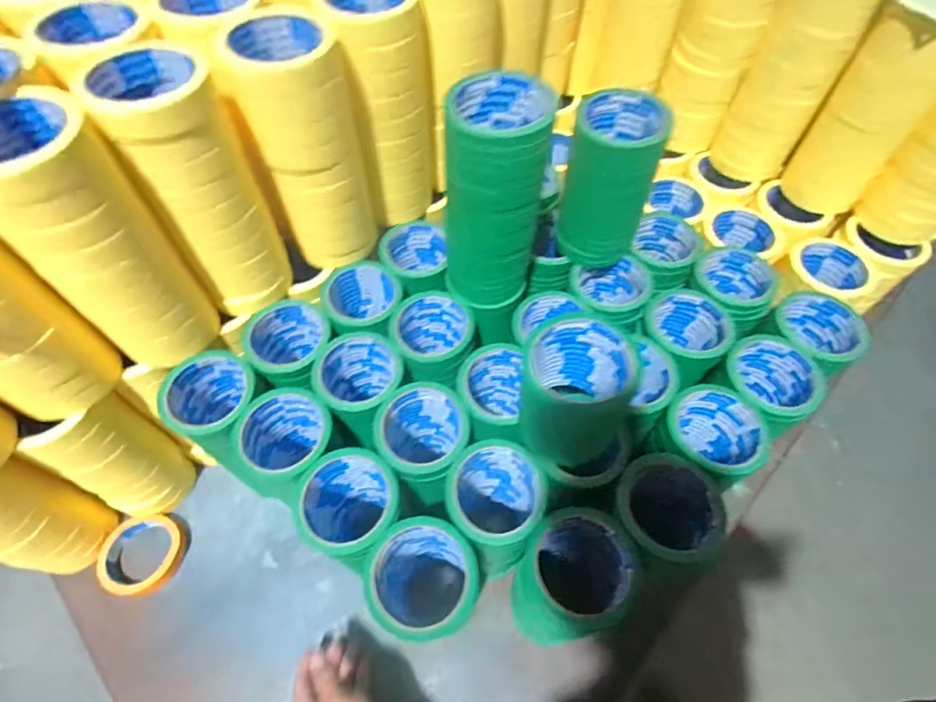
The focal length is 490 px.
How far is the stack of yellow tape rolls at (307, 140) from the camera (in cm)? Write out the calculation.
Endpoints: (259, 13), (368, 256)
Physical span ≈ 28.0 cm
Apparent span = √((368 − 259)² + (256 − 13)²) = 266 px
Distance = focal length × physical span ÷ apparent span = 490 × 28.0 ÷ 266 = 51.6 cm
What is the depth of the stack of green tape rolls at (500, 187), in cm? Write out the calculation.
Endpoints: (500, 70), (500, 304)
Physical span ≈ 23.4 cm
Apparent span = 304 − 70 = 234 px
Distance = focal length × physical span ÷ apparent span = 490 × 23.4 ÷ 234 = 49.0 cm
